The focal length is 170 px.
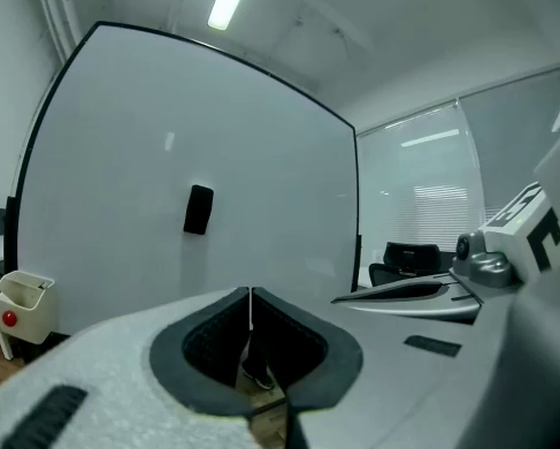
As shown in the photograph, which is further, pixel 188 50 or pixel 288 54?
pixel 288 54

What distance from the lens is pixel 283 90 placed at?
1.696 feet

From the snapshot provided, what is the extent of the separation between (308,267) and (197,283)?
370 mm

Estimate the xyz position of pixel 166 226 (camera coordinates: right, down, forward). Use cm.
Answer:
(-24.6, 0.9, 32.9)

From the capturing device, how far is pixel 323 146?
0.644 m

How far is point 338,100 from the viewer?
212.4cm

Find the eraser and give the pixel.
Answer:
(197, 210)

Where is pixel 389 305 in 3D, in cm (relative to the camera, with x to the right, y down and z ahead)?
(7.4, 5.4, 10.6)

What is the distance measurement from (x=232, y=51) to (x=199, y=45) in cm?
235.6

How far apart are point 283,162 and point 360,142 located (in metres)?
1.920

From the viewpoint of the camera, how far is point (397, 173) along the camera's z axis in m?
1.647

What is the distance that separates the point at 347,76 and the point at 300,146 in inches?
96.95

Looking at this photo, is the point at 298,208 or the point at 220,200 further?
the point at 298,208

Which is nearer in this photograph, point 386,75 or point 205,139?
point 205,139

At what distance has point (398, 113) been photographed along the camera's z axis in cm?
154.8

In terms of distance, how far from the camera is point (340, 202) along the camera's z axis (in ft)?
2.326

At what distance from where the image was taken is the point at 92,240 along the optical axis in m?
0.232

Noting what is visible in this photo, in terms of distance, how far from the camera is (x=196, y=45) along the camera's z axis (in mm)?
314
